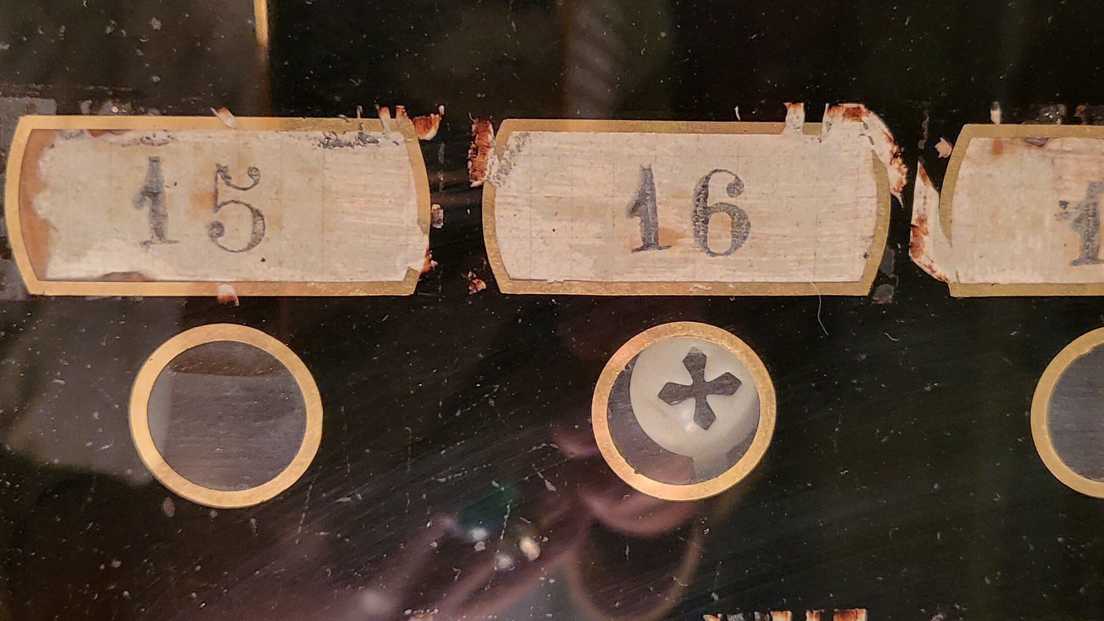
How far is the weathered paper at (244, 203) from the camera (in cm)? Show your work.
Endpoints: (4, 203), (430, 203)
Physical span: about 5.5 cm
Span in pixels = 430 - 4 = 426 px
Focal length: about 1470 px
Distance = focal length * physical span / span in pixels = 1470 * 5.5 / 426 = 19.0 cm
